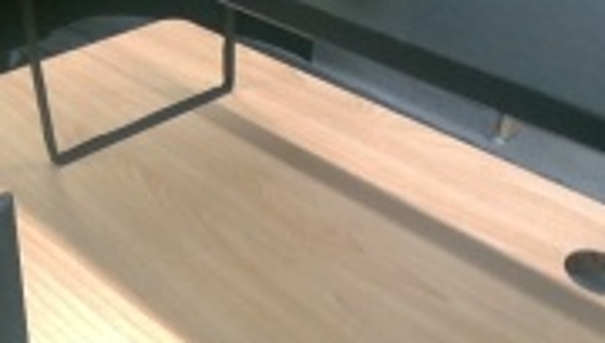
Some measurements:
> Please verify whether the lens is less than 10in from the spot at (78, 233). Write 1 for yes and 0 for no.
0
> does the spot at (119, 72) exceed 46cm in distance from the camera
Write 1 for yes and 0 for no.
1
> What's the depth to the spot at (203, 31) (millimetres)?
927
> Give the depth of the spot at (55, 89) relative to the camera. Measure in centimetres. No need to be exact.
78
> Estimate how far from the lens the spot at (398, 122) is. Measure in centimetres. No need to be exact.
75
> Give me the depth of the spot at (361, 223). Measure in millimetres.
608
